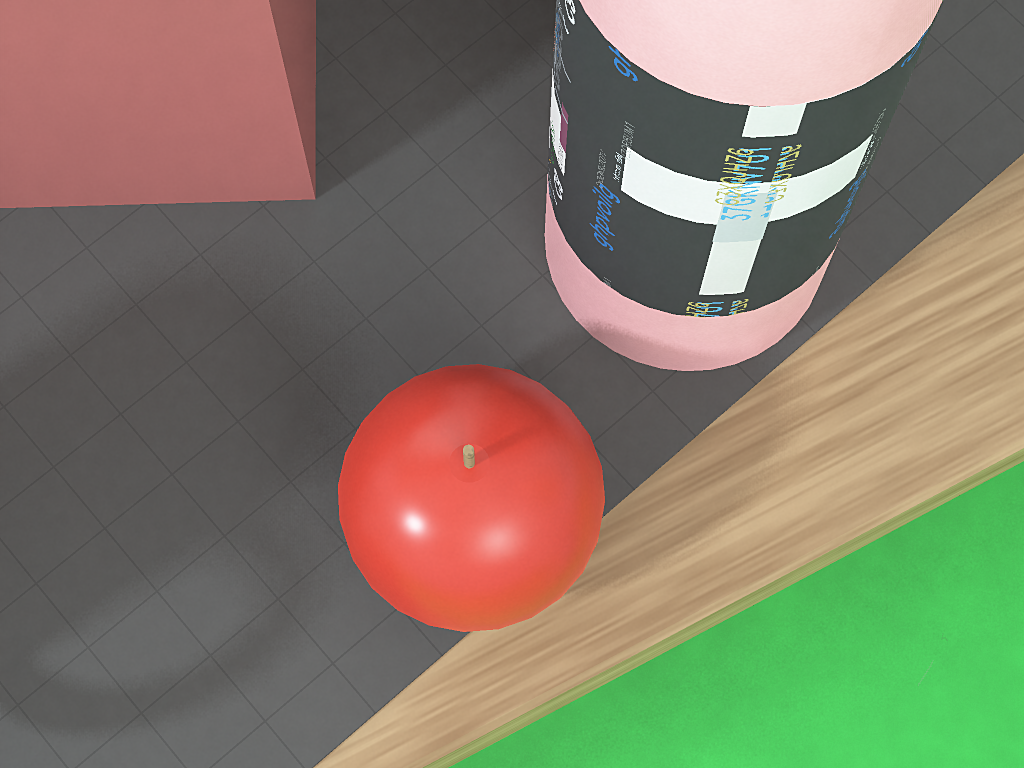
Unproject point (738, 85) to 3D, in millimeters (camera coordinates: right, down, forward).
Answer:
(41, -55, 335)

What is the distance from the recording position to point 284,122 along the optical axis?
45.6cm

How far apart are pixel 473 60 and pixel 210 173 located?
83 millimetres

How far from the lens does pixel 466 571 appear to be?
1.360 feet

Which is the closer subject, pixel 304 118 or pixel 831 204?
pixel 831 204

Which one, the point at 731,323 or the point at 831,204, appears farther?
the point at 731,323

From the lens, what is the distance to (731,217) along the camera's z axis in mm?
390

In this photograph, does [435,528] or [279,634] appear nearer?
[435,528]

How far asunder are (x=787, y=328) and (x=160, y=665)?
0.599 ft

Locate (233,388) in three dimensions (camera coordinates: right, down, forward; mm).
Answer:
(-73, 1, 482)

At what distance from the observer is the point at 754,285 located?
43.0 cm

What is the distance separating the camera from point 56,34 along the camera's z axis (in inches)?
16.22

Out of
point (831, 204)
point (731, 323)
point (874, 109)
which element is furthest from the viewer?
point (731, 323)

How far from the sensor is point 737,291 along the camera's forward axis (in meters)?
0.43

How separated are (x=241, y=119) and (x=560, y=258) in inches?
3.44

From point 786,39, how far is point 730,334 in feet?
0.49

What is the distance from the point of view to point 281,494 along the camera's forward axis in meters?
0.47

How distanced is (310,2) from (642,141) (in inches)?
6.49

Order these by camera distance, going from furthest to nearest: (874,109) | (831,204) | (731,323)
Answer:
(731,323) > (831,204) > (874,109)

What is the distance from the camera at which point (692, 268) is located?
1.372 ft

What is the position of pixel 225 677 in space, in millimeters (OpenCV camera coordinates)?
(-71, 73, 458)

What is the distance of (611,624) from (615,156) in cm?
13.4

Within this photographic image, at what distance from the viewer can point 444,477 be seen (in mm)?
414
